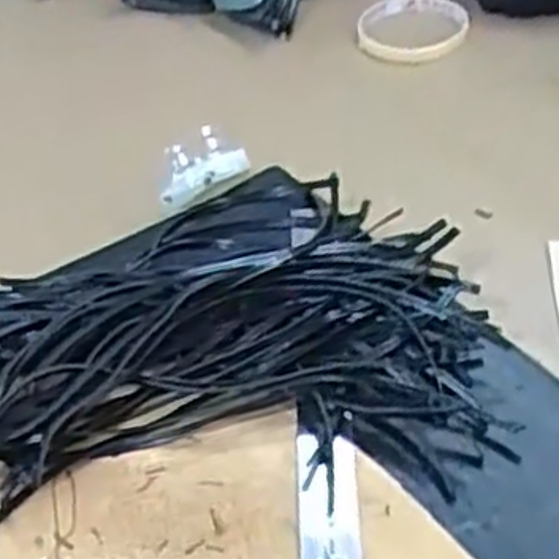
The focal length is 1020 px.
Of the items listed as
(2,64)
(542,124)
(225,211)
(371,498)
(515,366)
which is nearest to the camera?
(371,498)

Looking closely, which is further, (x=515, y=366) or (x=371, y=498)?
(x=515, y=366)

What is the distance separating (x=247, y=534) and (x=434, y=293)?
6.03 inches

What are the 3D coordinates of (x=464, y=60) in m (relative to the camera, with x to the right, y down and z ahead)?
(0.137, -0.161, 0.764)

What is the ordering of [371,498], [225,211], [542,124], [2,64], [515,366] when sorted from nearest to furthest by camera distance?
[371,498]
[515,366]
[225,211]
[542,124]
[2,64]

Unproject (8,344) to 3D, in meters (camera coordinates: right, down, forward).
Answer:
(-0.133, 0.032, 0.500)

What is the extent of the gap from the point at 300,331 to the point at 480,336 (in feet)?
0.287

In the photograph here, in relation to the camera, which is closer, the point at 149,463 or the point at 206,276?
the point at 149,463

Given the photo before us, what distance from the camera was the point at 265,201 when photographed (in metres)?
0.606

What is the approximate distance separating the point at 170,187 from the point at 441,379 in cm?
21.1

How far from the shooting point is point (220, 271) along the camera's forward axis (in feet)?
1.712

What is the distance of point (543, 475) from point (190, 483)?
15.8 centimetres

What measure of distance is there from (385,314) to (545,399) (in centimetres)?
8.6

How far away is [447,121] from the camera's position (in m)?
0.718

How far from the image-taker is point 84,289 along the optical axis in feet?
1.726

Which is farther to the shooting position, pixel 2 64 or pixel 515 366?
pixel 2 64

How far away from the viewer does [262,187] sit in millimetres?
617

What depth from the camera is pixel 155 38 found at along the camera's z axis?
832mm

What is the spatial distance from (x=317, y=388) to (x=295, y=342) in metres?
0.026

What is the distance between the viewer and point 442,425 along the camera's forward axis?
1.552 ft

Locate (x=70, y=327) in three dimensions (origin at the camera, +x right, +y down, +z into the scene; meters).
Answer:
(-0.103, 0.024, 0.502)

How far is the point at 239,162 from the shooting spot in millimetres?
617

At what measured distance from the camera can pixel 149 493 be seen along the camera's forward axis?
0.454 m
